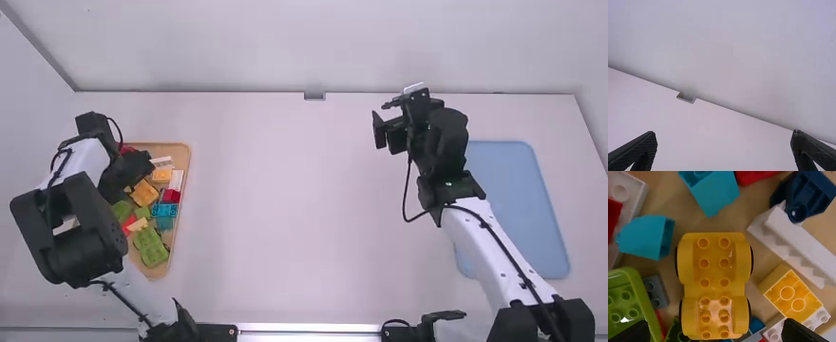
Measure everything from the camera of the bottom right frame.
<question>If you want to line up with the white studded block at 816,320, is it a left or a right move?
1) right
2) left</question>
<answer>1</answer>
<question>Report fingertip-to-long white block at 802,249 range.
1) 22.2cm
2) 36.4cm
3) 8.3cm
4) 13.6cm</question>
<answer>3</answer>
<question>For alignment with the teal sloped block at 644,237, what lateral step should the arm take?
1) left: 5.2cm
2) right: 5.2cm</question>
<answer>1</answer>
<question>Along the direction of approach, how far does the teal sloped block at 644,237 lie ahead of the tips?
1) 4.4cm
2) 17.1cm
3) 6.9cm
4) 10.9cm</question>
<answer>1</answer>
